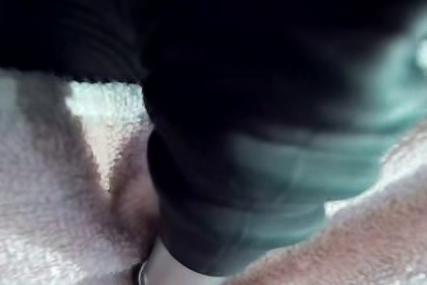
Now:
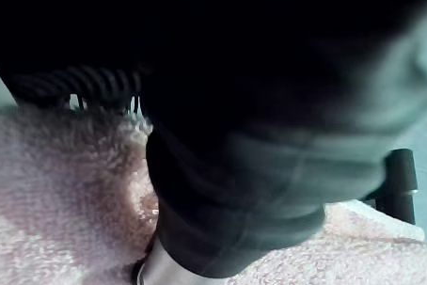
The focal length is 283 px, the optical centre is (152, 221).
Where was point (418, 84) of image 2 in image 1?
on the gripper
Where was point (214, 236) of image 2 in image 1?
on the gripper
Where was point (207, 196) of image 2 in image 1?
on the gripper
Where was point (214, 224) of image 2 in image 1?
on the gripper
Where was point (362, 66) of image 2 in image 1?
on the gripper
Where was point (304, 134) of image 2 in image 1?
on the gripper
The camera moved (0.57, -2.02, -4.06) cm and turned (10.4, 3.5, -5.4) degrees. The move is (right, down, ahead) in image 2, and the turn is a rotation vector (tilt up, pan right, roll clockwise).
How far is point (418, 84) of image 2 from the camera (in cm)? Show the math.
Same point in image 1: it moves with the camera, so can't triangulate
Estimated depth ≈ 4.4 cm
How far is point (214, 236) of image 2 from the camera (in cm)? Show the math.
Same point in image 1: it moves with the camera, so can't triangulate
Estimated depth ≈ 6.8 cm
